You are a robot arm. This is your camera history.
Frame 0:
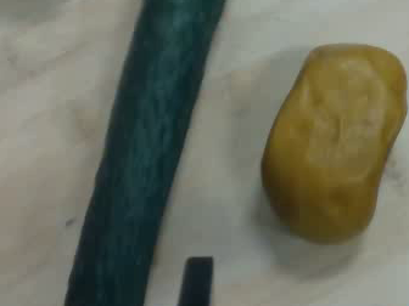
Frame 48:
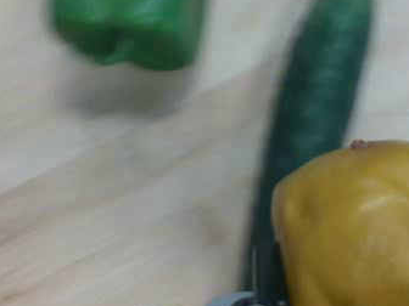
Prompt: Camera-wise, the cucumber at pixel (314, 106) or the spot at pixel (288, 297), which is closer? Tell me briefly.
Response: The spot at pixel (288, 297) is the nearer one.

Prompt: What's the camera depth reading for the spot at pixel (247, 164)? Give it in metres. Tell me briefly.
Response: The spot at pixel (247, 164) sits about 0.363 metres away.

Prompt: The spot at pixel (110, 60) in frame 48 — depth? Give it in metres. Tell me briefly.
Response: 0.341 metres.

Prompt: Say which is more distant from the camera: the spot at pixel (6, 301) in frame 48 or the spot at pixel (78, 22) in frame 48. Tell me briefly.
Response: The spot at pixel (6, 301) in frame 48 is further away.

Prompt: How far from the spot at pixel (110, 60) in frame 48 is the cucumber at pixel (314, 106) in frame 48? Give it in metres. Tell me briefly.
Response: It comes to 0.097 metres.

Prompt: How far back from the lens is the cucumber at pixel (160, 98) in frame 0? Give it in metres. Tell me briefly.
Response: Approximately 0.325 metres.

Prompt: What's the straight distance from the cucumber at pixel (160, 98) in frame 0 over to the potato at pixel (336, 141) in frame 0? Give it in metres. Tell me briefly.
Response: They're about 0.080 metres apart.

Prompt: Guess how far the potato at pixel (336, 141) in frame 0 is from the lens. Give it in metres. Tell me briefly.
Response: Around 0.307 metres.

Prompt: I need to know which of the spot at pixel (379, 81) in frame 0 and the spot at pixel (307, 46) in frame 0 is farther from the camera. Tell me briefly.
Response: The spot at pixel (307, 46) in frame 0 is farther.

